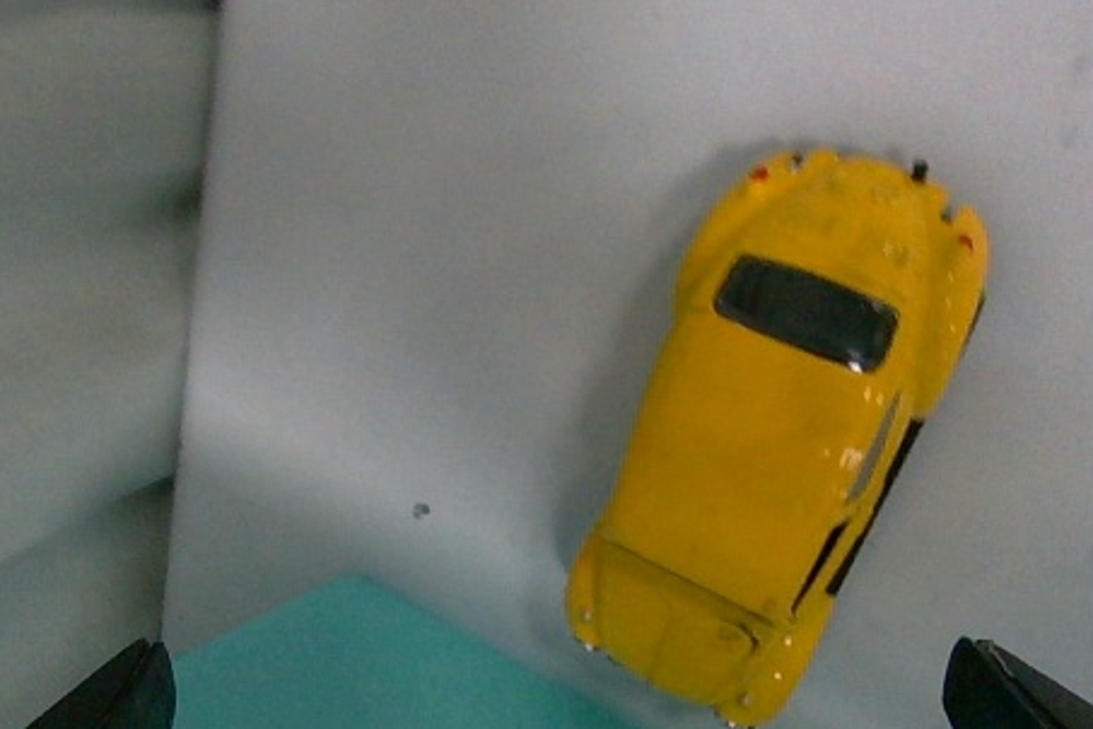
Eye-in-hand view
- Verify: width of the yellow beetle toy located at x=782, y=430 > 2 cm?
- Yes
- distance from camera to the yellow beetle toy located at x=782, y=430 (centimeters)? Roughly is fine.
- 14 cm
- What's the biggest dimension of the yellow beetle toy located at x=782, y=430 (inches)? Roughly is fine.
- 4 in
